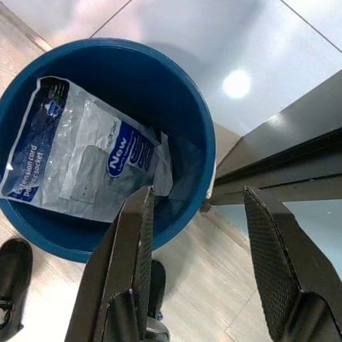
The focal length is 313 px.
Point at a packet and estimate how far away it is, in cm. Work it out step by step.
Pixel: (82, 162)
Edges: (76, 217), (109, 105)
Apparent size = √((109 - 76)² + (217 - 105)²) = 117 px
Actual size ≈ 18.3 cm
Depth = focal length · actual size / apparent size = 313 · 18.3 / 117 = 49.0 cm
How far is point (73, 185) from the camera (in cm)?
45.3
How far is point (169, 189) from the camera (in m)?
0.63
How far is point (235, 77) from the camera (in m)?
0.76
